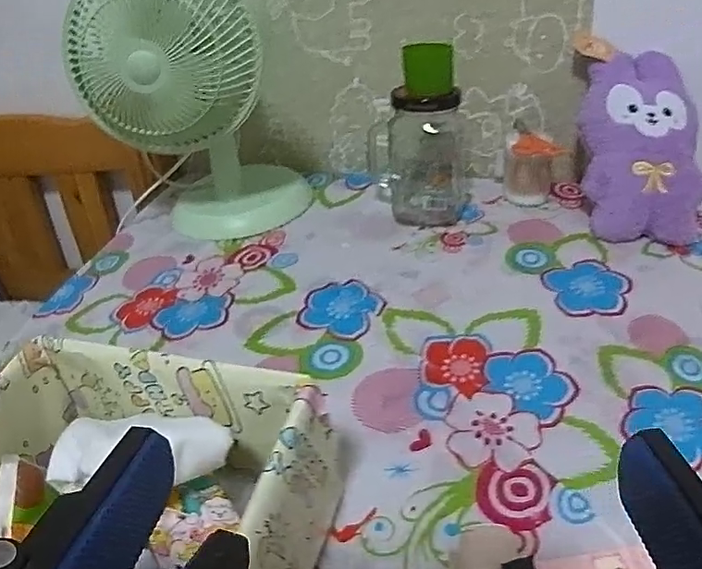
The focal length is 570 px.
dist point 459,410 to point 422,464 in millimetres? Around 52mm, point to point.
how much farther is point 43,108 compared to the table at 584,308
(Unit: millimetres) It's 344mm deeper.
